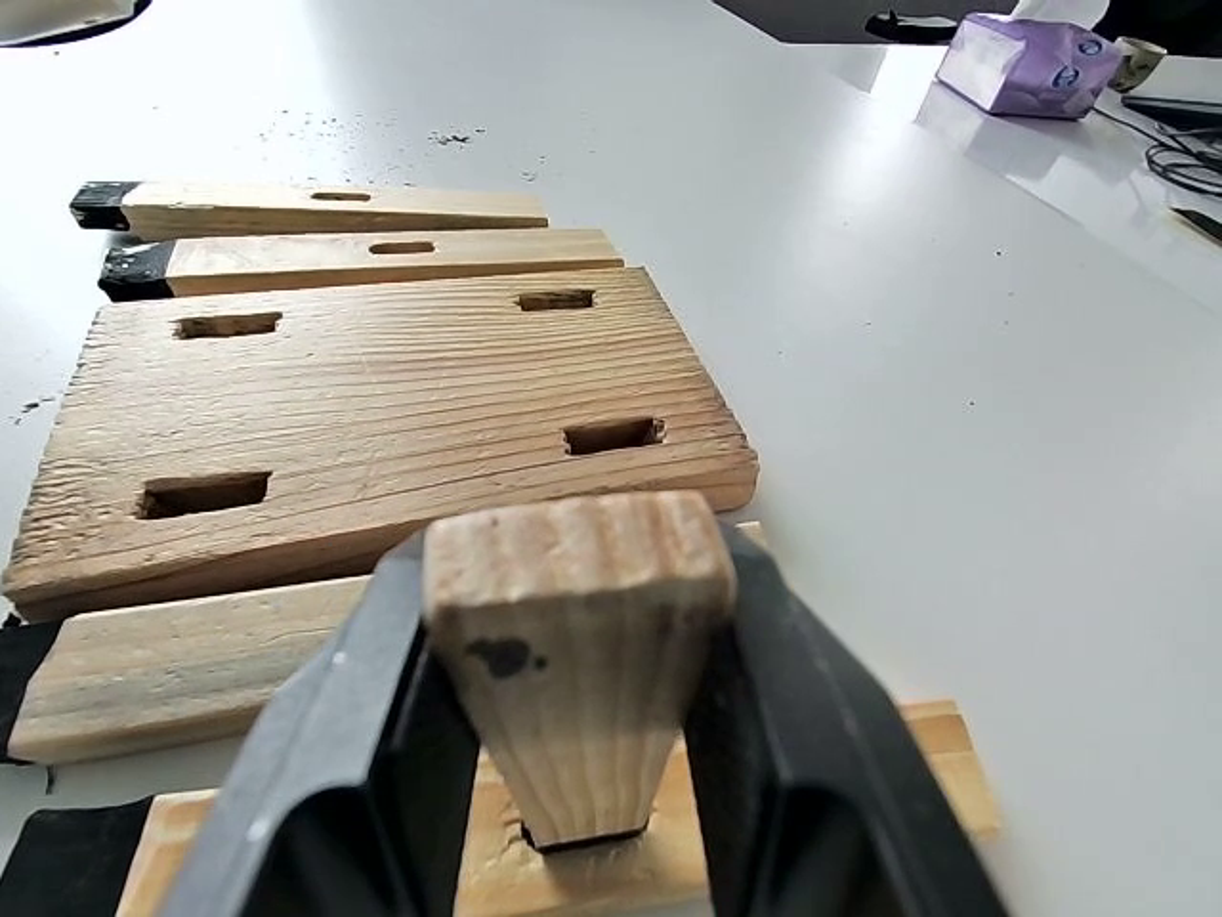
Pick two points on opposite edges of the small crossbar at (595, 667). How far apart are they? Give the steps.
Real size ~ 3.0 cm
Edge pixels: (456, 688), (707, 651)
Size in pixels = sqrt((707 - 456)**2 + (688 - 651)**2) = 254 px
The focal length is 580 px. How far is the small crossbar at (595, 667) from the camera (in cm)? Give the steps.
Depth = focal length * real size / size in pixels = 580 * 3.0 / 254 = 6.9 cm
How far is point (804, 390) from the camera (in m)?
0.255
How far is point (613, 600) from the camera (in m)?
0.061
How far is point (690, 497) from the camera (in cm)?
6.9
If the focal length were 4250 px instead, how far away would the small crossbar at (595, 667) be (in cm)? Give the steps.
Depth = focal length * real size / size in pixels = 4250 * 3.0 / 254 = 50.2 cm
